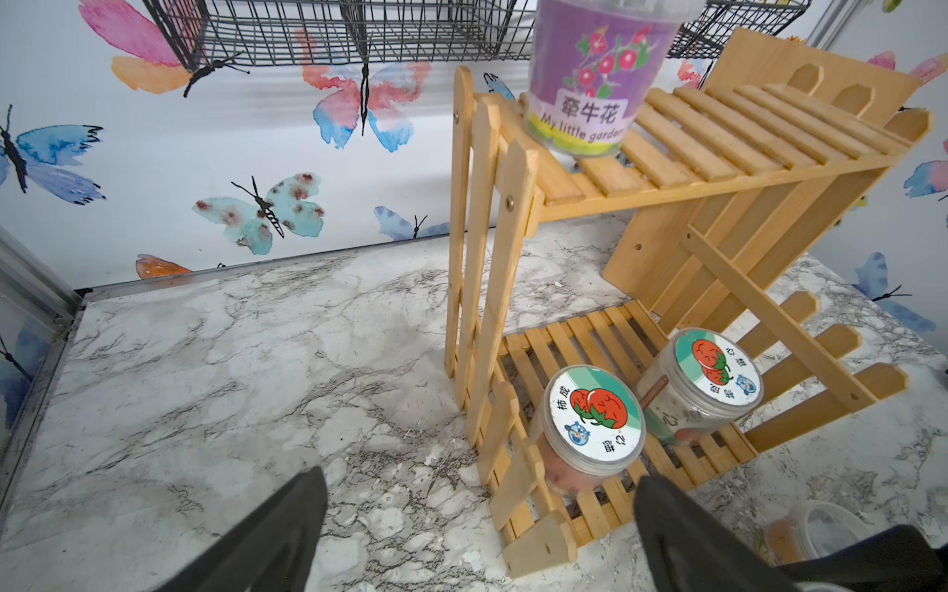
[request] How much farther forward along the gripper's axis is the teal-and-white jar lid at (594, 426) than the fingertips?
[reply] About 0.130 metres.
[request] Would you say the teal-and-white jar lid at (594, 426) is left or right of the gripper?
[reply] Right.
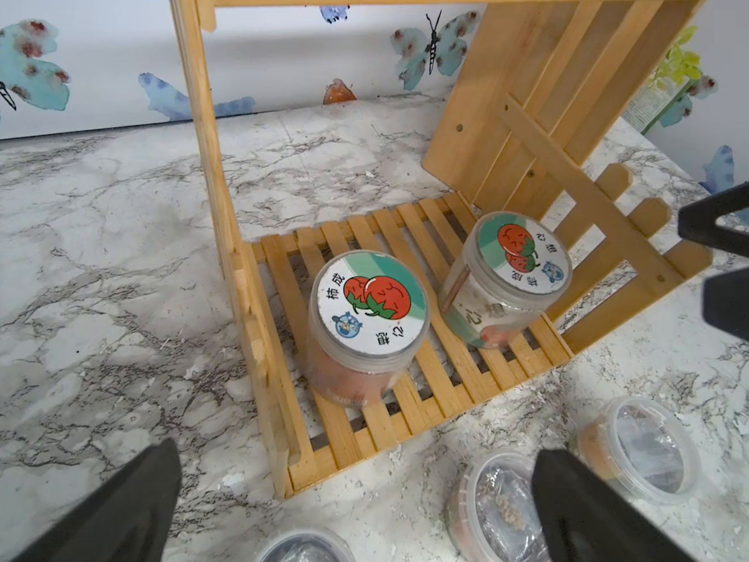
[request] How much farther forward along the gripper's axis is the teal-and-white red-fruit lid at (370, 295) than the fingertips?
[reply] About 0.158 metres.
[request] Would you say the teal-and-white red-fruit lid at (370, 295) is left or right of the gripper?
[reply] Right.
